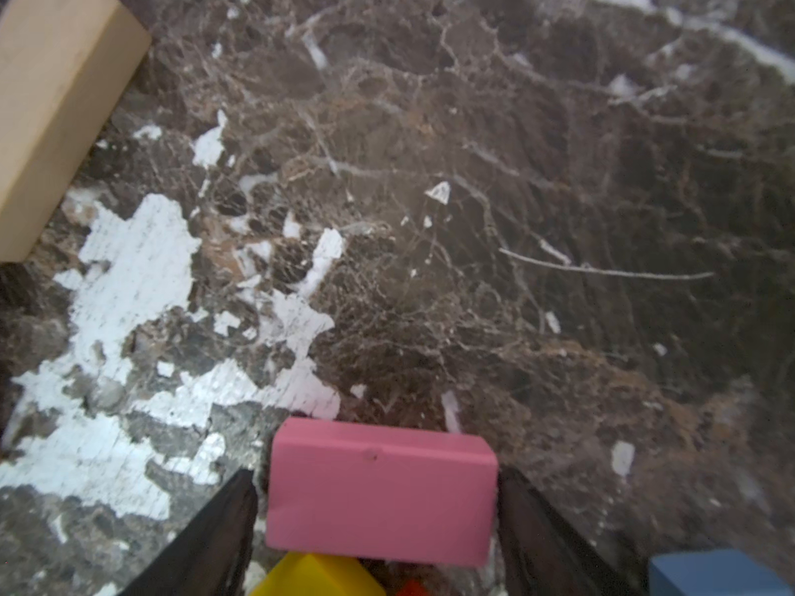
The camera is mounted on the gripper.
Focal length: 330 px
Operator question: is the yellow block at pixel column 304, row 574 on the right of the gripper? Reply YES or NO.
Answer: NO.
In order to align with the light blue block at pixel column 724, row 572, should the arm translate left or right?
Answer: For the light blue block at pixel column 724, row 572, it's right.
